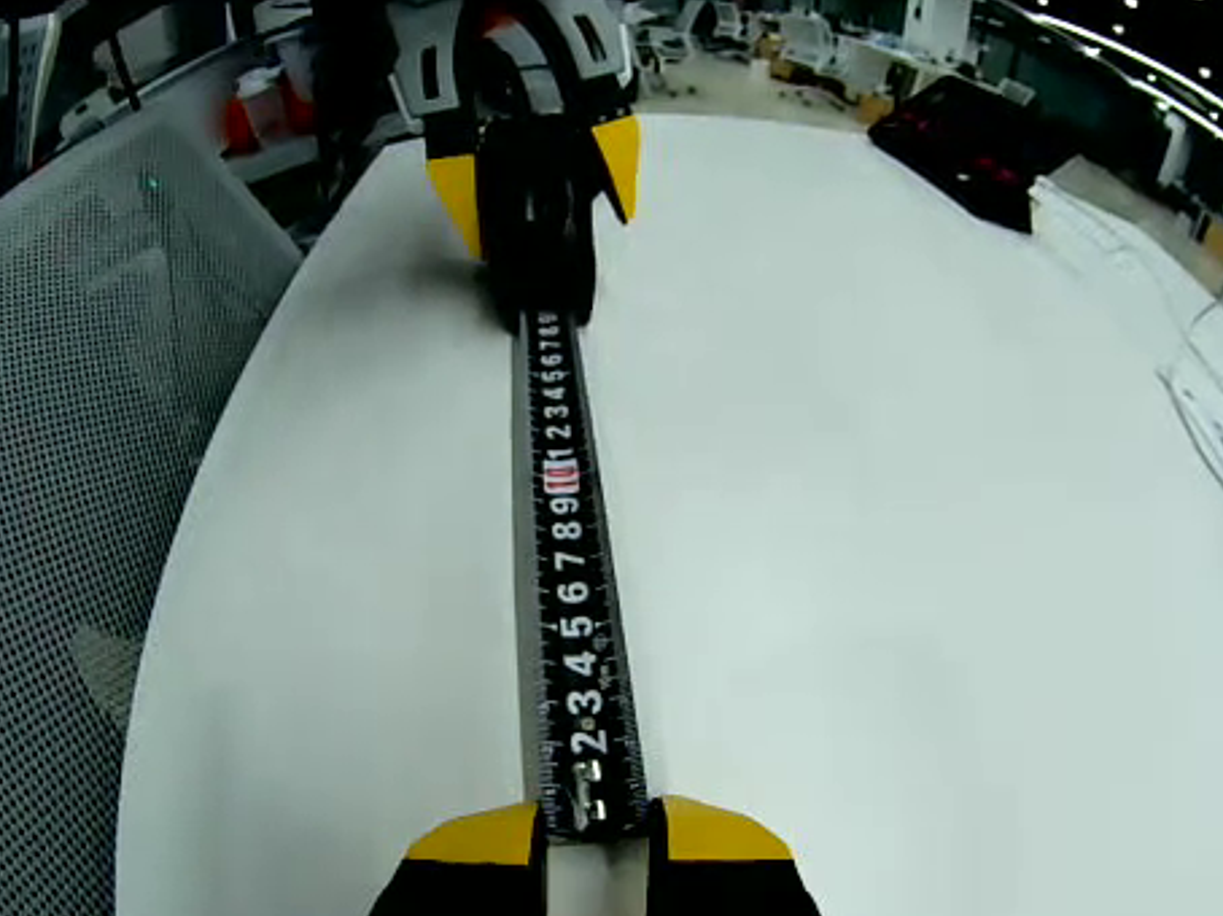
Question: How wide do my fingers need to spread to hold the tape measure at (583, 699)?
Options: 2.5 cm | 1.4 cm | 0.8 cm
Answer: 2.5 cm

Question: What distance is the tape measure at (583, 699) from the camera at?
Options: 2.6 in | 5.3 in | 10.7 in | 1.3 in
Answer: 5.3 in

